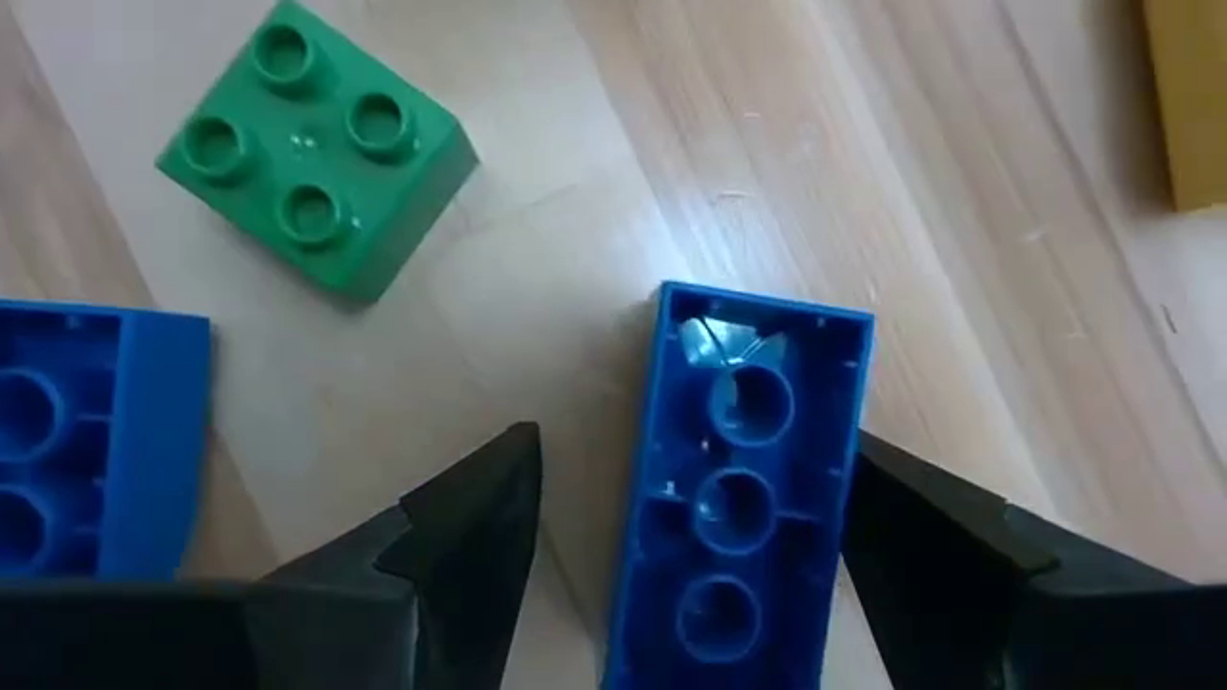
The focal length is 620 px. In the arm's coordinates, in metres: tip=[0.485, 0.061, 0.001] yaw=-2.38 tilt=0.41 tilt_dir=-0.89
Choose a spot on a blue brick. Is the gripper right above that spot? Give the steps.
Blue brick: pixel (739, 480)
Spot straight below the gripper: (682, 453)
Offset right in the image ≈ 0.004 m
Offset up in the image ≈ -0.001 m
Image right, in the arm's axes = (cos(yaw), sin(yaw)) = (cos(-2.38), sin(-2.38)) = (-0.724, -0.690)
Image up, in the arm's axes = (-sin(yaw), cos(yaw)) = (0.690, -0.724)
Move = offset right * image right + offset up * image up = 0.004 * (-0.724, -0.690) + (-0.001) * (0.690, -0.724) = (-0.004, -0.002) m
Target = tip + move = (0.485, 0.061) + (-0.004, -0.002) = (0.481, 0.059) m
Length of the move = sqrt((-0.004)^2 + (-0.002)^2) = 0.004 m
Lined up (within 0.02 m)? 0.004 < 0.02, so yes
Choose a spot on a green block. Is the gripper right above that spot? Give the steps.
Green block: pixel (317, 150)
Spot straight below the gripper: (682, 453)
Offset right in the image ≈ -0.054 m
Offset up in the image ≈ 0.045 m
Image right, in the arm's axes = (cos(yaw), sin(yaw)) = (cos(-2.38), sin(-2.38)) = (-0.724, -0.690)
Image up, in the arm's axes = (-sin(yaw), cos(yaw)) = (0.690, -0.724)
Move = offset right * image right + offset up * image up = -0.054 * (-0.724, -0.690) + 0.045 * (0.690, -0.724) = (0.070, 0.005) m
Target = tip + move = (0.485, 0.061) + (0.070, 0.005) = (0.555, 0.066) m
Length of the move = sqrt(0.070^2 + 0.005^2) = 0.070 m
Lined up (within 0.02 m)? 0.070 >= 0.02, so no
